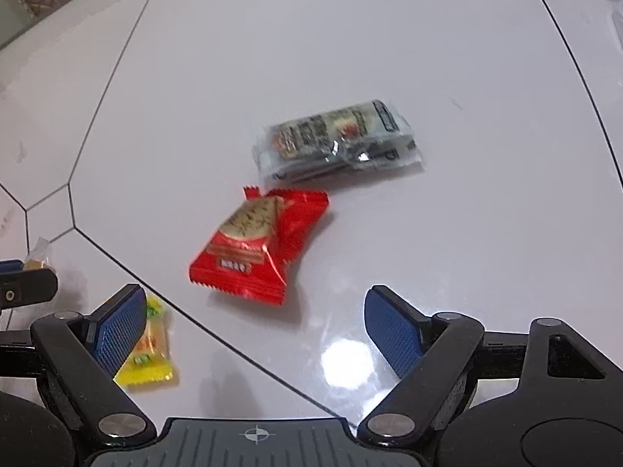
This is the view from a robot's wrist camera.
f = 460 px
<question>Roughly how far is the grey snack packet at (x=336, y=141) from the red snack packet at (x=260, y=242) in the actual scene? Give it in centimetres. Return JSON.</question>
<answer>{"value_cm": 6.8}</answer>
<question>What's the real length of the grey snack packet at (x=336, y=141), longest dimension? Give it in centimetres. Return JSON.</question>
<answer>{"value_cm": 8.6}</answer>
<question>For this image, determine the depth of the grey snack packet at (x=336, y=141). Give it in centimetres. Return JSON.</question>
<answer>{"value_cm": 23.7}</answer>
